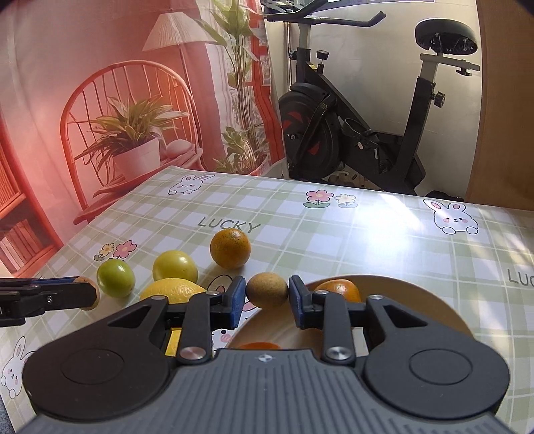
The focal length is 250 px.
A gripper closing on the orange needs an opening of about 1.7 in.
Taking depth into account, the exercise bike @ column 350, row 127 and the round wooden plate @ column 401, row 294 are 26.5 in apart.
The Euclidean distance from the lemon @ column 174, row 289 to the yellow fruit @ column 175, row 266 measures 1.7 in.
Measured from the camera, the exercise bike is 28.5 in away.
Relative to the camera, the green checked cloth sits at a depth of 10.9 in.
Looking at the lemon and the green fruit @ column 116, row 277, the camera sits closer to the lemon.
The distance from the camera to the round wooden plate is 7.0 in.
